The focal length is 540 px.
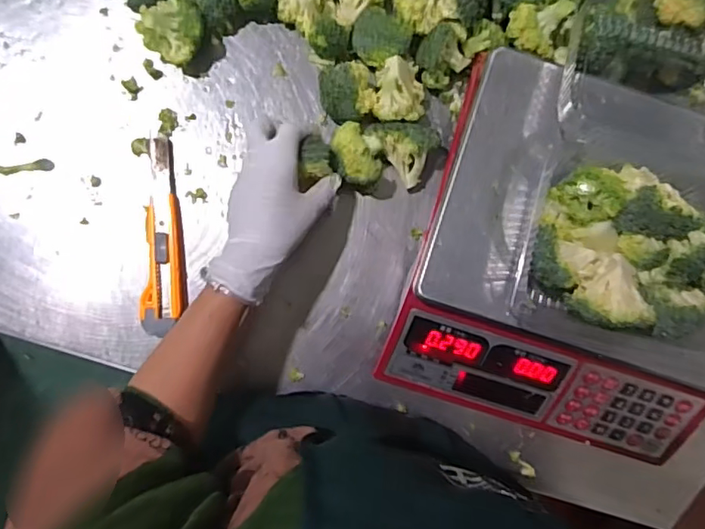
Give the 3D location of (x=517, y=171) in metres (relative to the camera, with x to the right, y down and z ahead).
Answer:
(0.137, -0.077, 0.462)

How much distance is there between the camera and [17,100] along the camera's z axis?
535 mm

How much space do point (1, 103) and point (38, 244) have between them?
0.464 ft

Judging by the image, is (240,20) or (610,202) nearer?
(610,202)

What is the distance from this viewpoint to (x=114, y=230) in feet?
1.779

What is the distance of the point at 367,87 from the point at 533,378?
32.1 cm

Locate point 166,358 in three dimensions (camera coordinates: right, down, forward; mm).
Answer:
(-148, 75, 422)

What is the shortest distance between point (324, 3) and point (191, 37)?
13.5cm

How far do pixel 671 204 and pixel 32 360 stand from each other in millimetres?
1366

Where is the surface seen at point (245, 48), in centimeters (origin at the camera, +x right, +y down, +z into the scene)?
(-10.8, -21.7, 55.8)

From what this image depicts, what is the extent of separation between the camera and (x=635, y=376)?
0.486 metres

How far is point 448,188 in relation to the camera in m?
0.463

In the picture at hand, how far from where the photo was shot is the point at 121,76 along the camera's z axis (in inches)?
21.56

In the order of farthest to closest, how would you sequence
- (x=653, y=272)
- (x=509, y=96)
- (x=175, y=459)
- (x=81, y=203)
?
1. (x=81, y=203)
2. (x=509, y=96)
3. (x=653, y=272)
4. (x=175, y=459)

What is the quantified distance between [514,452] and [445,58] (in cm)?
39.9

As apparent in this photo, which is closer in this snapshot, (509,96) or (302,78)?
(509,96)

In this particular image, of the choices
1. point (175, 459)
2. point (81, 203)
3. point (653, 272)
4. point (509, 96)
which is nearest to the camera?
point (175, 459)

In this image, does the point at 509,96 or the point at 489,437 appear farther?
the point at 489,437

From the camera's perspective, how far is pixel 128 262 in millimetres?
543

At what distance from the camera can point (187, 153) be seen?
54.4 centimetres

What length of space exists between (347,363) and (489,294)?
0.170m

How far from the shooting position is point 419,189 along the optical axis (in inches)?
21.85

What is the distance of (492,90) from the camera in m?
0.462
